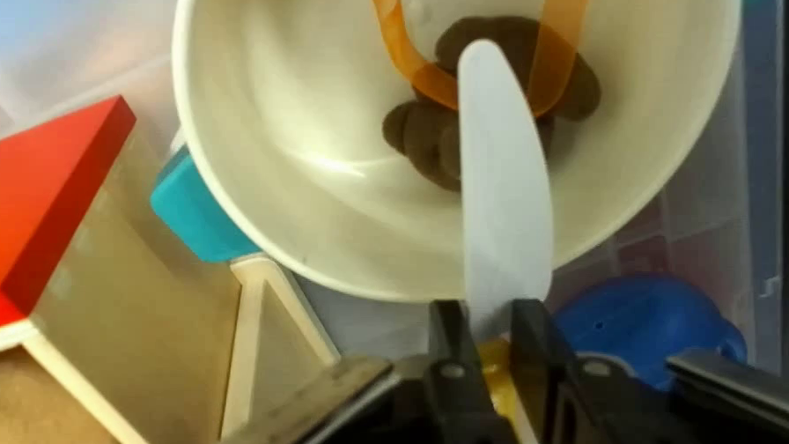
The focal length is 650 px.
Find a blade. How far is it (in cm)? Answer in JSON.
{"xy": [508, 210], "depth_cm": 16.2}
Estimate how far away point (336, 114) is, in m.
0.209
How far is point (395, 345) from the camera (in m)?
0.294
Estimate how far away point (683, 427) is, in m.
0.101
